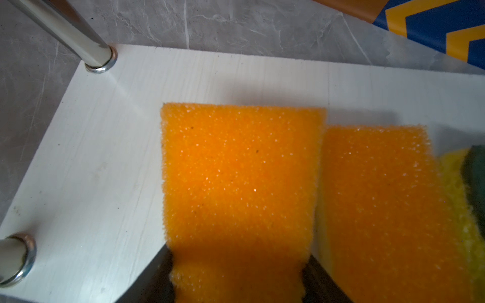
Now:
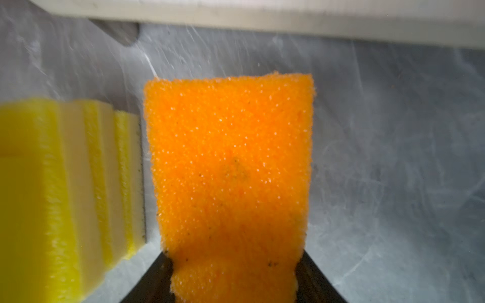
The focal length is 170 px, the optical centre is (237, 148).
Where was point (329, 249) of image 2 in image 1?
out of view
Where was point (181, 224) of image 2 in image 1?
moved
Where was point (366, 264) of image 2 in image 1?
out of view
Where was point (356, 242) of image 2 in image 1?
out of view
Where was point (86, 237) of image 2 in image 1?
out of view
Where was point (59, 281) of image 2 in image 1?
out of view
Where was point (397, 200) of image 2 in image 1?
out of view
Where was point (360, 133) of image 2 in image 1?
out of view
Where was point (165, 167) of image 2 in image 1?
moved
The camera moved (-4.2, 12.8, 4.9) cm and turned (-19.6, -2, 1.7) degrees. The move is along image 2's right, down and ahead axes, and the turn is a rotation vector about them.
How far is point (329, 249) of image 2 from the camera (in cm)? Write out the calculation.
Same point in image 1: out of view, so can't triangulate
Estimated depth: about 14.9 cm
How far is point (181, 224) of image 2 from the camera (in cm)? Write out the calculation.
Same point in image 1: it moved, so can't triangulate
Estimated depth: about 7.2 cm
